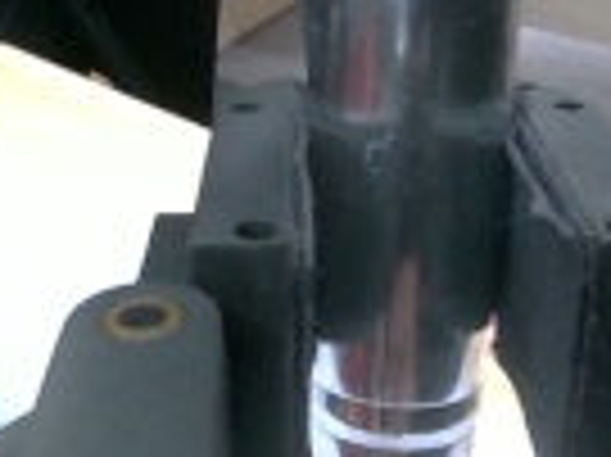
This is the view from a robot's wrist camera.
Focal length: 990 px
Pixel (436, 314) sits 9 cm from the camera.
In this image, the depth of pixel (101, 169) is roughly 50 cm.
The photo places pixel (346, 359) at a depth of 9 cm.
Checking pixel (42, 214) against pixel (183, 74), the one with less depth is pixel (42, 214).
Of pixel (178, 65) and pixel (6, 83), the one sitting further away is pixel (178, 65).
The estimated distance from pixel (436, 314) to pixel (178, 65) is 138 cm.
